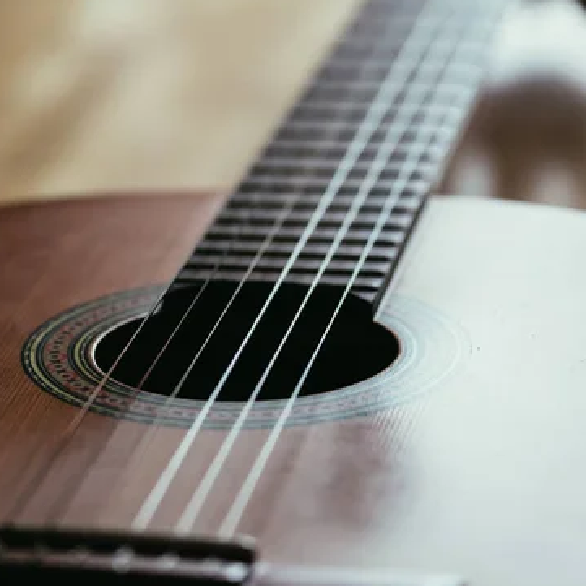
Q: What's the z-distance of the fretboard located at (x=377, y=114) from the camera in centimetres?
A: Maybe 85.9 cm.
Q: Can you estimate how far the fretboard located at (x=377, y=114) is from the point at (x=327, y=448) in centimetres?
A: Around 23.4 cm.
Q: Camera distance of the guitar soundhole located at (x=250, y=343) in centimetres?
A: 73.2 cm.
Q: From the camera, how far is the guitar string located at (x=314, y=221) in centimetres?
A: Somewhere near 78.0 cm.
Q: Where along the depth axis is the point at (x=367, y=294), counting from the camera in centimetres?
A: About 72.6 cm.
Q: The point at (x=327, y=448) and the point at (x=161, y=203): which is further from the camera?
A: I think the point at (x=161, y=203).
Q: what is distance of the point at (x=120, y=249) to the camera
Use centimetres.
A: The point at (x=120, y=249) sits about 78.1 cm away.
